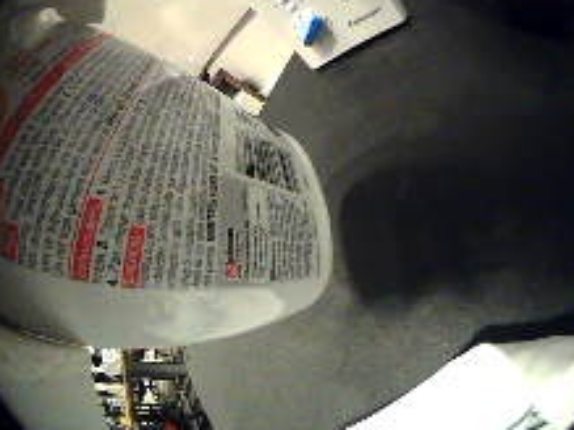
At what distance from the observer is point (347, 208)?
0.511 feet

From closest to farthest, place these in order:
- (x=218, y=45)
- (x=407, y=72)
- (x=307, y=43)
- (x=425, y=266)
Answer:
(x=425, y=266) < (x=407, y=72) < (x=307, y=43) < (x=218, y=45)

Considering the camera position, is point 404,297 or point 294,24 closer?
point 404,297

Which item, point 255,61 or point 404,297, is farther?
point 255,61

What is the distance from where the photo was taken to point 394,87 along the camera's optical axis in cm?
14.8

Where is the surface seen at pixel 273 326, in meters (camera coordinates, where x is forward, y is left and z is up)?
(0.176, 0.013, -0.106)

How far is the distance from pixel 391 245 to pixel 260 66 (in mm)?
1008

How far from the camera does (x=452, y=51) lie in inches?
4.11

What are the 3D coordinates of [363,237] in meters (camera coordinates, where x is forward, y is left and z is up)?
(0.139, -0.055, -0.017)

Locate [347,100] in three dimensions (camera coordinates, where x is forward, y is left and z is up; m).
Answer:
(0.190, -0.067, 0.126)

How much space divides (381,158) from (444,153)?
0.05 m

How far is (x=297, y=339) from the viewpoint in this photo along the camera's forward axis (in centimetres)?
15.3

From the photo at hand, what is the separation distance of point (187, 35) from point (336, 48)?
0.99 metres

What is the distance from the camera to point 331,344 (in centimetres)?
13.0

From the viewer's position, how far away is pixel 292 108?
270 mm

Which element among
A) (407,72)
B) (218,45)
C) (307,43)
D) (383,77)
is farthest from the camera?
(218,45)

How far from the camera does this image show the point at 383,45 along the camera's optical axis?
16.9 cm

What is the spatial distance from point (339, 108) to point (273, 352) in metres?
0.26

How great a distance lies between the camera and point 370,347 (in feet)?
0.36

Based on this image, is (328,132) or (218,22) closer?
(328,132)

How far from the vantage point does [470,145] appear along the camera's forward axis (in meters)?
0.09

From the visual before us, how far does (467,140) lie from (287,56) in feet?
2.76

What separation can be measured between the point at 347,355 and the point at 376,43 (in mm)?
331
